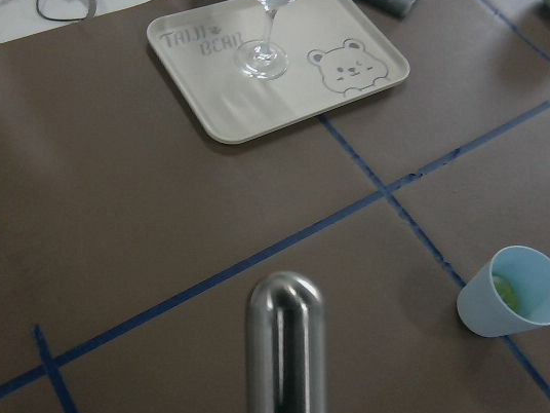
1. Tell me: the surface at column 215, row 347 or the surface at column 378, row 150, which is nearer the camera?
surface at column 215, row 347
2. Give me the depth of the surface at column 519, row 215. Give it in cm. Leave out the unit.
51.8
3. 80 cm — is the surface at column 503, row 104 closer than that to the camera?
yes
4. Give me the direct distance from the surface at column 378, row 150 to the surface at column 9, row 155. Give it in cm. Leave out the unit.
37.6
5. Estimate how far from the lens the surface at column 467, row 391 is. Give it in cm. Leave out the unit.
43.3
